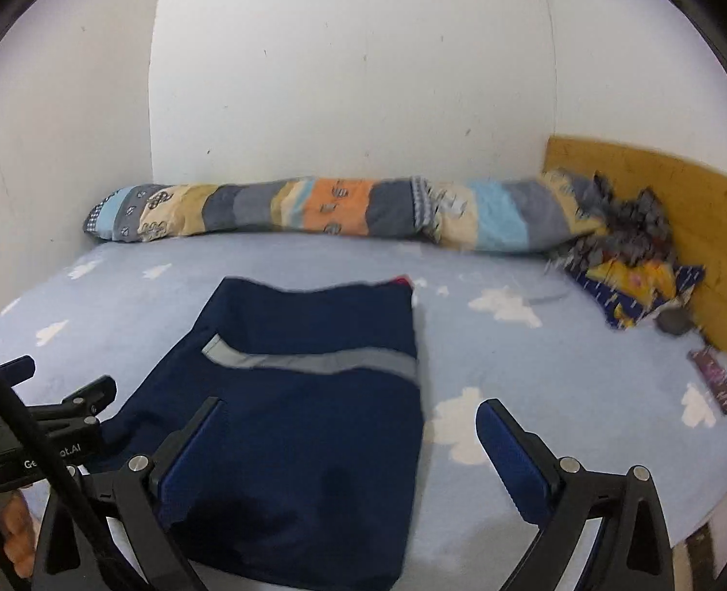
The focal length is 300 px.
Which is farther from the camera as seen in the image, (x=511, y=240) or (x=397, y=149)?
(x=397, y=149)

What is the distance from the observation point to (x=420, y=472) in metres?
0.209

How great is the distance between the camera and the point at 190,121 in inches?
41.44

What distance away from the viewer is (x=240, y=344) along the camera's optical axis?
28.8cm

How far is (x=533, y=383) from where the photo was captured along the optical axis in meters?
0.296

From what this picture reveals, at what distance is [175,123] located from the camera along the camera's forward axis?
3.427 feet

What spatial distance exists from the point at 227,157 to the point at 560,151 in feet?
4.868

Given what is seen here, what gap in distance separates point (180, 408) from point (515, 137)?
4.801 feet

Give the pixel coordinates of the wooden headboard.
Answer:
(673,197)

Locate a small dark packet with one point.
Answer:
(717, 380)

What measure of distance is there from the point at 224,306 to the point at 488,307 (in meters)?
0.388

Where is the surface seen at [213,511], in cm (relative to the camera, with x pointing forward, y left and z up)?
(13.4, 9.5, -13.7)

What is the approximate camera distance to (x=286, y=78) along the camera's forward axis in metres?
0.986

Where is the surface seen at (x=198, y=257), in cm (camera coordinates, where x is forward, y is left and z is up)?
(63.1, 39.5, 9.5)

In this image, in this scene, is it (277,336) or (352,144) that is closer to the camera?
(277,336)

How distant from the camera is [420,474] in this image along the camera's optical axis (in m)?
0.207

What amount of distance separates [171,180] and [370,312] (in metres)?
1.435

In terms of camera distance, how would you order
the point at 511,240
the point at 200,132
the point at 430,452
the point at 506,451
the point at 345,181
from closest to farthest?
the point at 506,451, the point at 430,452, the point at 511,240, the point at 345,181, the point at 200,132

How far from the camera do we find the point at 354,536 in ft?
0.439
